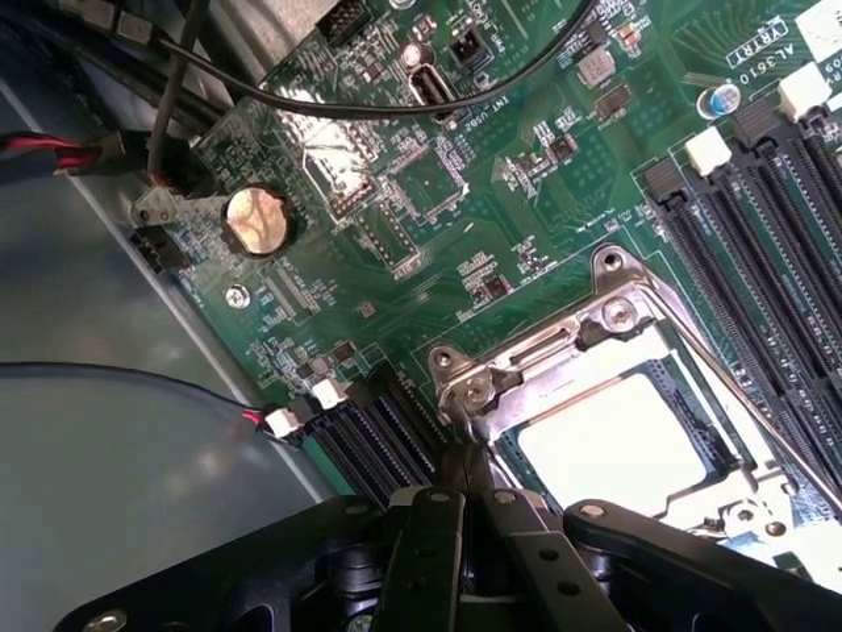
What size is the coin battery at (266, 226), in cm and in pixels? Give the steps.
Physical span ≈ 2.1 cm
Edges: (241, 189), (281, 248)
Span in pixels = √((281 - 241)² + (248 - 189)²) = 71 px
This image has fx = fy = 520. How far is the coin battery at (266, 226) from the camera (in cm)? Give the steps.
Depth = focal length · physical span / span in pixels = 520 · 2.1 / 71 = 15.4 cm
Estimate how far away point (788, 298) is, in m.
0.130
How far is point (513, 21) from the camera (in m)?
0.128
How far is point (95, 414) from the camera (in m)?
0.130
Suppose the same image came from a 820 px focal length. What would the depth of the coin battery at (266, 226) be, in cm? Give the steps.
Depth = focal length · physical span / span in pixels = 820 · 2.1 / 71 = 24.3 cm
